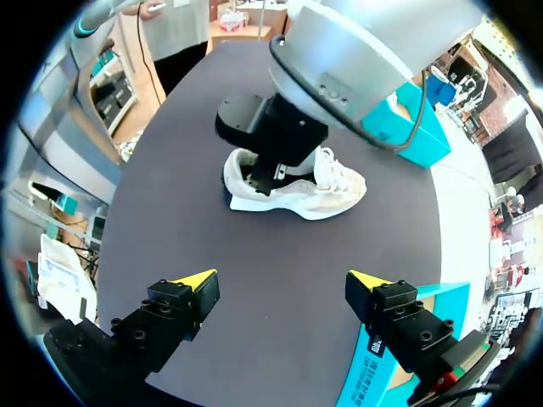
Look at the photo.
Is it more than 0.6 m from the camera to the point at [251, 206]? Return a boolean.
false
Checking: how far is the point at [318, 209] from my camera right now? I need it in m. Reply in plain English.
Maybe 0.329 m.
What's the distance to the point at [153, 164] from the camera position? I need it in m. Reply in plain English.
The point at [153, 164] sits about 0.341 m away.
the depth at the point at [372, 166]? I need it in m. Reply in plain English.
It's 0.439 m away.
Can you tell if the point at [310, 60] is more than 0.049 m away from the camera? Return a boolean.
true
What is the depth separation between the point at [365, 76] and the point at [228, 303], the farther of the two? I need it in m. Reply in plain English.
By about 0.213 m.
